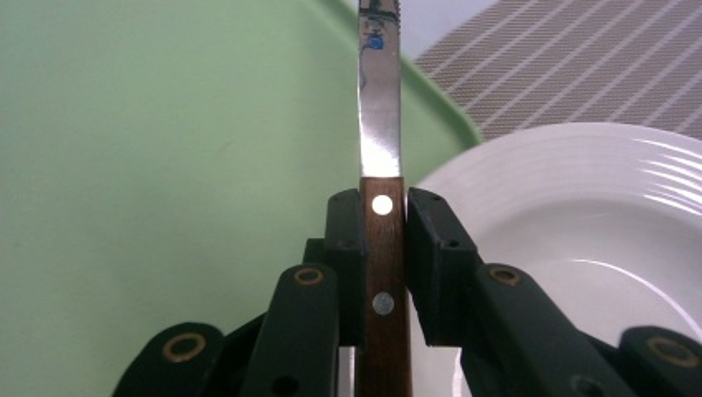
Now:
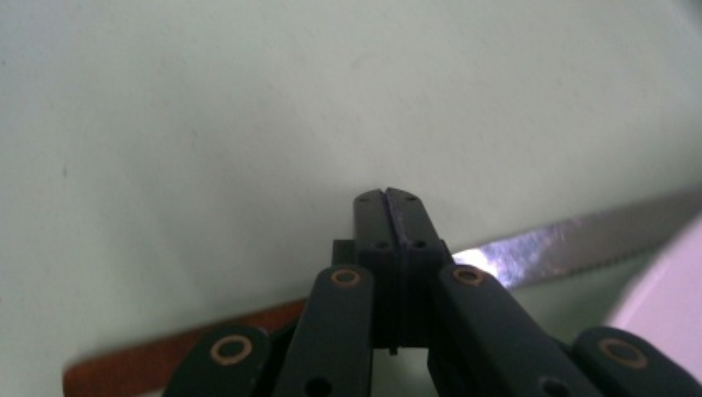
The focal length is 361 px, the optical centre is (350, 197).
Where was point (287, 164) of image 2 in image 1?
[180, 222]
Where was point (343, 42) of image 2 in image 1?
[214, 139]
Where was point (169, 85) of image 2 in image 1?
[97, 179]
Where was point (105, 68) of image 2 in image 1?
[49, 172]
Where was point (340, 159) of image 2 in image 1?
[215, 214]
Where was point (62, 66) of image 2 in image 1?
[16, 174]
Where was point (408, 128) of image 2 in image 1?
[258, 188]
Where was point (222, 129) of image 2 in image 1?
[134, 204]
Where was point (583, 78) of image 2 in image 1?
hidden
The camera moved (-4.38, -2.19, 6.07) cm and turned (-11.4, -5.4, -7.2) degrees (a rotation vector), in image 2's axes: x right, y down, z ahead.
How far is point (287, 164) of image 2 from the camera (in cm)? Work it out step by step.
Match in image 1: (180, 222)
Lens distortion: small
With the camera's turn undone = (180, 222) rotated by (11.4, 5.4, 7.2) degrees = (221, 131)
Shift in x = 221 - 287 = -66 px
Pixels from centre = 221 - 350 = -129 px
Depth = (focal length · move right - pixels from centre · move ahead) / shift = (361 · (-4.38) - (-129) · 6.07) / (-66) = (-1581.18 - (-783.03)) / (-66) = -798.15 / (-66) = 12.1 cm
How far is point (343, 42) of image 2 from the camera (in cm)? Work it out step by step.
Match in image 1: (214, 139)
Lens distortion: small
With the camera's turn undone = (214, 139) rotated by (11.4, 5.4, 7.2) degrees = (258, 50)
Shift in x = 258 - 343 = -85 px
Pixels from centre = 258 - 350 = -92 px
Depth = (focal length · move right - pixels from centre · move ahead) / shift = (361 · (-4.38) - (-92) · 6.07) / (-85) = (-1581.18 - (-558.44)) / (-85) = -1022.74 / (-85) = 12.0 cm
